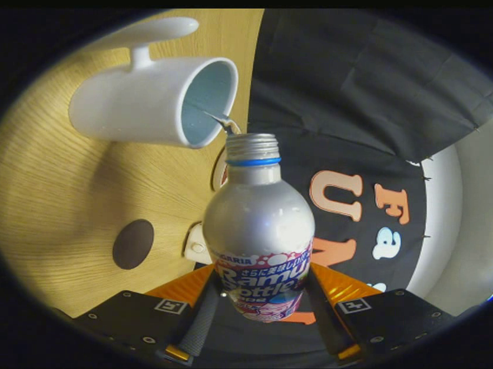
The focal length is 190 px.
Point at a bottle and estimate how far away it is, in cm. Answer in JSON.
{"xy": [260, 226], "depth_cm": 8.9}
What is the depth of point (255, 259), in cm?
9.2
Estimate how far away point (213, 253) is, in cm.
10.4
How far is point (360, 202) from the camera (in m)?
0.841
